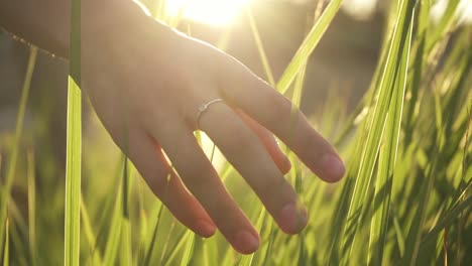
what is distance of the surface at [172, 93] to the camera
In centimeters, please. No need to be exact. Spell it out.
Fifty-six centimetres
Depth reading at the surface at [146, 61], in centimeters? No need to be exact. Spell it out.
Fifty-six centimetres
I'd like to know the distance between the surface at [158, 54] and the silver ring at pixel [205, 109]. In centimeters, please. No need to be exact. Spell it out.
Four centimetres
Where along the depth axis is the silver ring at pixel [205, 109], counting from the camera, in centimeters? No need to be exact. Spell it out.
Fifty-four centimetres
